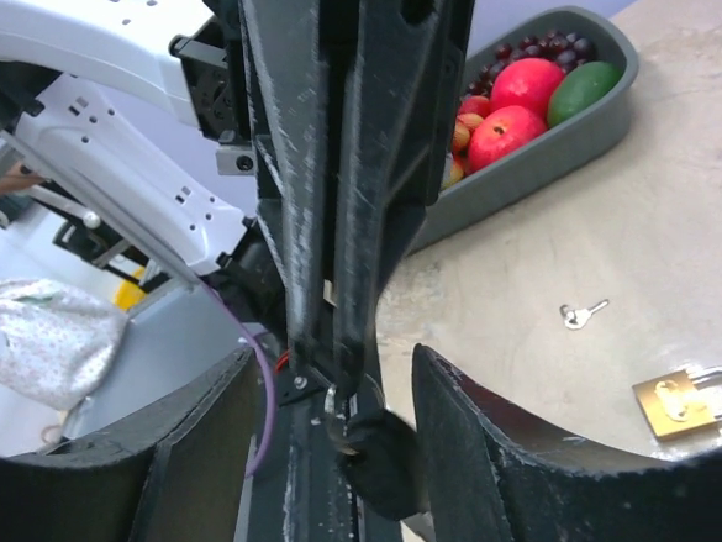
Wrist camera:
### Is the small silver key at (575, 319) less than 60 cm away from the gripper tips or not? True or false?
true

